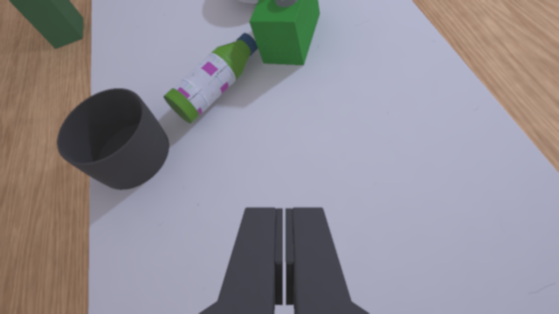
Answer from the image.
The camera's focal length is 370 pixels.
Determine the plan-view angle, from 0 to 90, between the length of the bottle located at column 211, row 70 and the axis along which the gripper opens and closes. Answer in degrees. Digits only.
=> 49
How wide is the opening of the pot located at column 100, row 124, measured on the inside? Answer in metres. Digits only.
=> 0.11
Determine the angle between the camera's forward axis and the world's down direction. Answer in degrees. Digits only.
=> 33
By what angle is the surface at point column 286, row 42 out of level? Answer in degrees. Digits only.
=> 90
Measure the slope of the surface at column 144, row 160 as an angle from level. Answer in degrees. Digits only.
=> 87
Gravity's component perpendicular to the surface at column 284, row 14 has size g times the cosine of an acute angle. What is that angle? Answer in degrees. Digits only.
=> 0
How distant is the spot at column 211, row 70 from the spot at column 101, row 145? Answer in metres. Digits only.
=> 0.19
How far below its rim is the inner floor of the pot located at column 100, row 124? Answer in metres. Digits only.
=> 0.07
